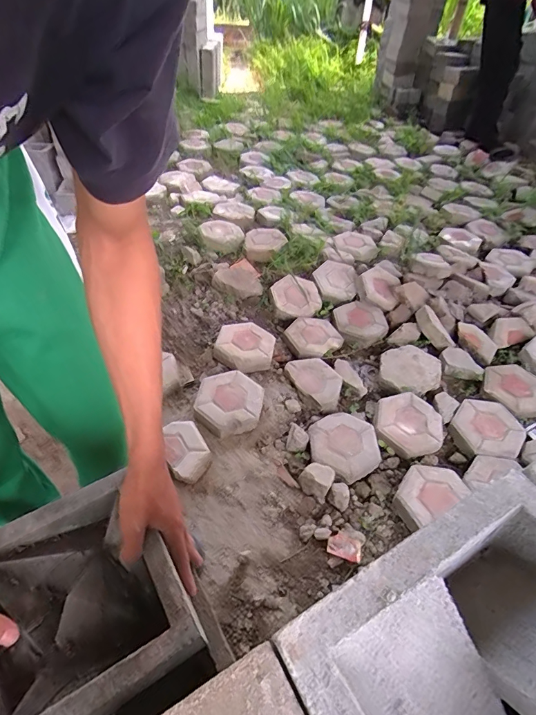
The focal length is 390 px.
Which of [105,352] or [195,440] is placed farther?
[195,440]

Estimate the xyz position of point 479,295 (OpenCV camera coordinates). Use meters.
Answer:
(0.841, -0.245, 1.555)

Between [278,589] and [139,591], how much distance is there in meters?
0.59

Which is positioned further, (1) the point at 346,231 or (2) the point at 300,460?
(1) the point at 346,231

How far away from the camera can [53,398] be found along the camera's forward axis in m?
0.56

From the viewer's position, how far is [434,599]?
22.5 cm

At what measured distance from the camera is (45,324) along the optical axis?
1.648ft

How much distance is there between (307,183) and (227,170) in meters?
0.46

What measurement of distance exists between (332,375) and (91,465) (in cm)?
83.8

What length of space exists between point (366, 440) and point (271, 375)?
1.219ft

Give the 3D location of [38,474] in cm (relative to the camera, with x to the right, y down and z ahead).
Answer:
(-44.6, 22.6, 76.0)

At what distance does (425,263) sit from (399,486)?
0.97 m

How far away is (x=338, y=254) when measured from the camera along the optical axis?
5.499 feet

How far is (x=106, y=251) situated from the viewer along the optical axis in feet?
1.25

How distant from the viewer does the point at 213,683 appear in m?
0.19

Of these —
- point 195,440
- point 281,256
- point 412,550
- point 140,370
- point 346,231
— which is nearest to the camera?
point 412,550

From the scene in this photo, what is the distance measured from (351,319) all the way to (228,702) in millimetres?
1341

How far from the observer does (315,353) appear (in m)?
1.35

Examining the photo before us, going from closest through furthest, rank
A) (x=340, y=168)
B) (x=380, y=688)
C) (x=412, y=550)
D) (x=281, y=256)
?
(x=380, y=688)
(x=412, y=550)
(x=281, y=256)
(x=340, y=168)

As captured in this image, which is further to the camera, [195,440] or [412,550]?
[195,440]

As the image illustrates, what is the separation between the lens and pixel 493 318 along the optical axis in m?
1.48

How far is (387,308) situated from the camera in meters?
1.50

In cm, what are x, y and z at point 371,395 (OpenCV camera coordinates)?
(34.2, 12.6, 128.9)
